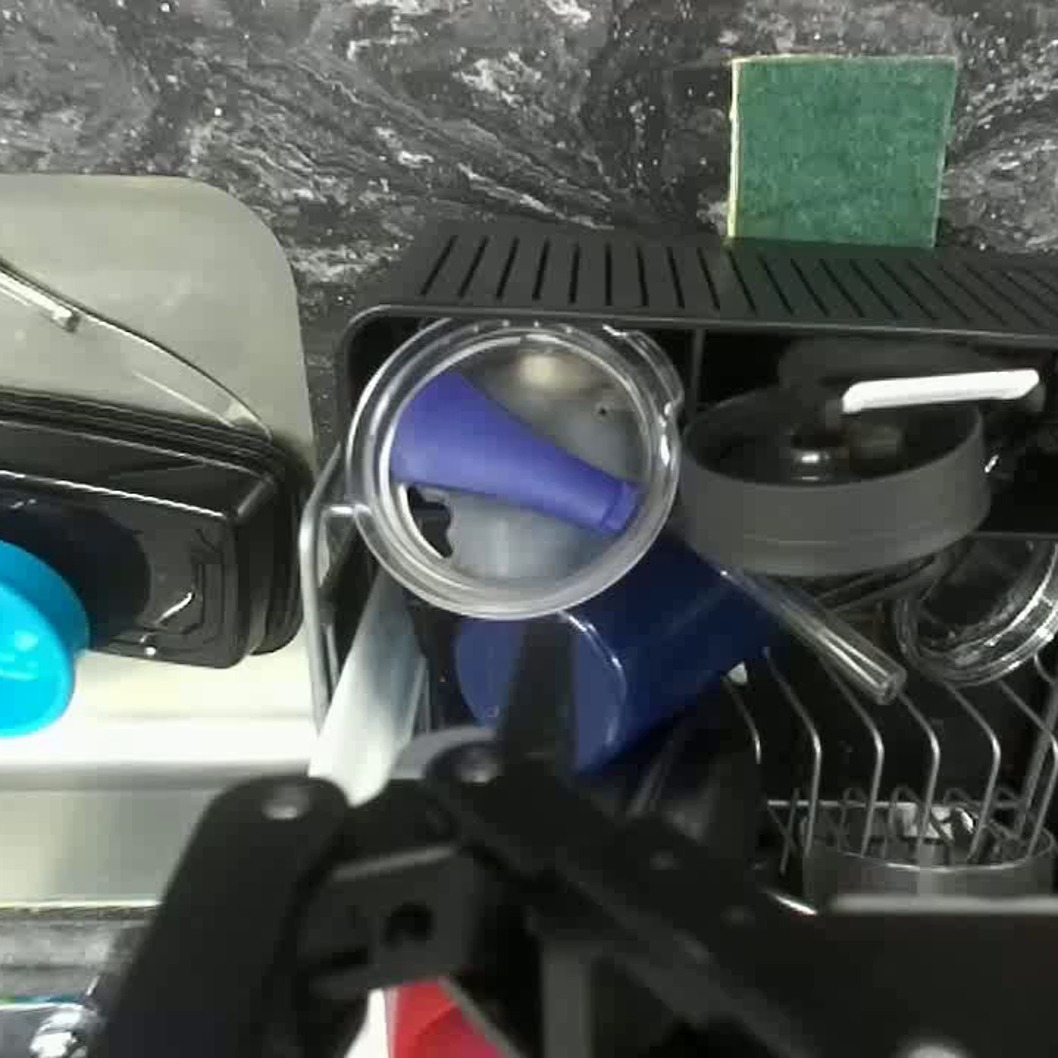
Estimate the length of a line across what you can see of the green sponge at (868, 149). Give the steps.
True size ≈ 8.1 cm
Edge pixels: (732, 145), (944, 152)
Size in pixels = √((944 - 732)² + (152 - 145)²) = 212 px
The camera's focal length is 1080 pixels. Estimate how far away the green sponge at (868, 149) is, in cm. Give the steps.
Distance from the camera = focal length · true size / size in pixels = 1080 · 8.1 / 212 = 41.3 cm
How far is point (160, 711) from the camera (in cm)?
69.7
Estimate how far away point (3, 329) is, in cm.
57.2
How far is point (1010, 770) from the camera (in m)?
0.483
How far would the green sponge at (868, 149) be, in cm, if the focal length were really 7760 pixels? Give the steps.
Distance from the camera = focal length · true size / size in pixels = 7760 · 8.1 / 212 = 296.5 cm
